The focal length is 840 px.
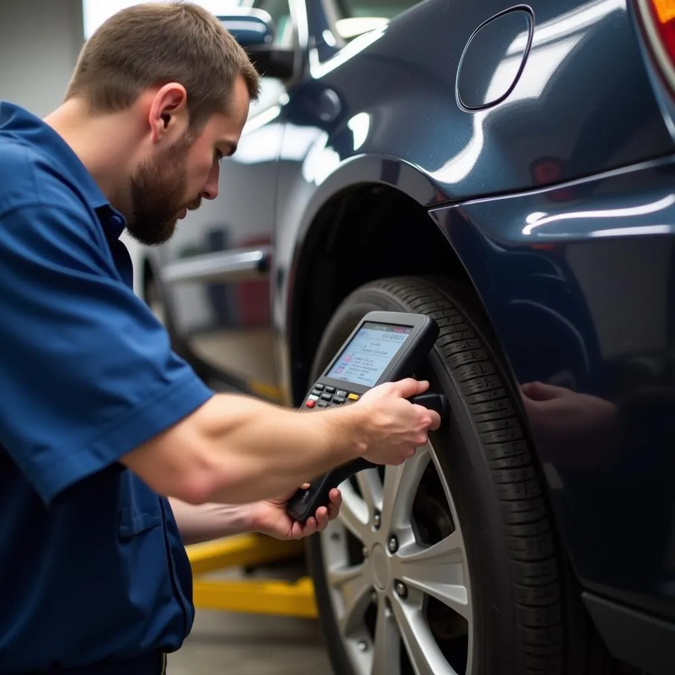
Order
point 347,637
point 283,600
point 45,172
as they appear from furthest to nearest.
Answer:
point 283,600, point 347,637, point 45,172

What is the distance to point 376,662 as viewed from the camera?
1195mm

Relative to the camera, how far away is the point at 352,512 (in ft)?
4.08

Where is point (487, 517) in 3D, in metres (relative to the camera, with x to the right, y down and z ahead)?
(0.16, 0.20, 0.91)

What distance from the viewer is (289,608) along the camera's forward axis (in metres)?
1.66

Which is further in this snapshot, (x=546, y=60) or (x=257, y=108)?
(x=257, y=108)

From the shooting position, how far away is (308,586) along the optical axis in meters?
1.67

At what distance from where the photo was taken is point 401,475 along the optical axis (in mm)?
1097

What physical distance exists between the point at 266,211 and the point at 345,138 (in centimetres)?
41

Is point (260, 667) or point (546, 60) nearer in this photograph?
point (546, 60)

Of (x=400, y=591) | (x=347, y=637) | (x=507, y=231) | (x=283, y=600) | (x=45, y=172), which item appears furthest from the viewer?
(x=283, y=600)

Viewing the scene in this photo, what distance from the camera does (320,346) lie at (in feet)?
4.33

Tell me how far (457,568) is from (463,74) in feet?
1.90

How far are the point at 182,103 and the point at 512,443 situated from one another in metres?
0.50

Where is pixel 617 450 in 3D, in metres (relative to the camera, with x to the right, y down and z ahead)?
(0.26, 0.10, 0.76)

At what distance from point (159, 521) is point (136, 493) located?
0.05 metres

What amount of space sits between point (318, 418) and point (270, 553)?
3.85 ft

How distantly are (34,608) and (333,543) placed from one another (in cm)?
64

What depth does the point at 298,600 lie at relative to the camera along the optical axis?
5.40ft

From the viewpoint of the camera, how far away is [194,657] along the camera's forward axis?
67.6 inches

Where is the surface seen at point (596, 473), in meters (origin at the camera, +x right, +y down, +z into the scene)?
(0.24, 0.13, 0.78)

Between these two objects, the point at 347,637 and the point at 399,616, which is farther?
the point at 347,637

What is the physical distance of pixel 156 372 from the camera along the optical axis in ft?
2.17
